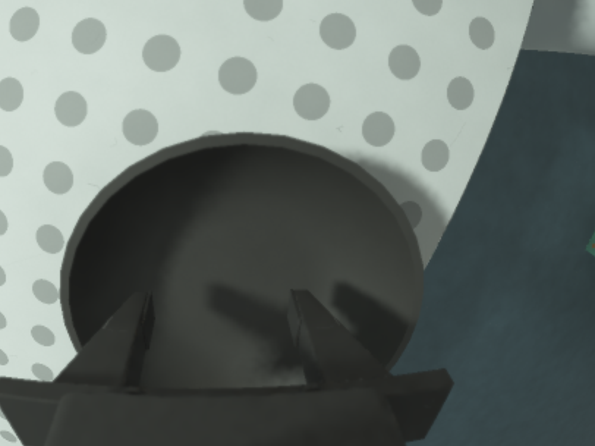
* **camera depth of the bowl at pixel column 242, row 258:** 13.1 centimeters
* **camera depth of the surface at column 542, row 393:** 126.2 centimeters
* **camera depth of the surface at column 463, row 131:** 13.1 centimeters
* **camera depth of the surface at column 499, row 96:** 12.8 centimeters
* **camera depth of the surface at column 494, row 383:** 114.9 centimeters
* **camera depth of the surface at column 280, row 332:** 14.6 centimeters
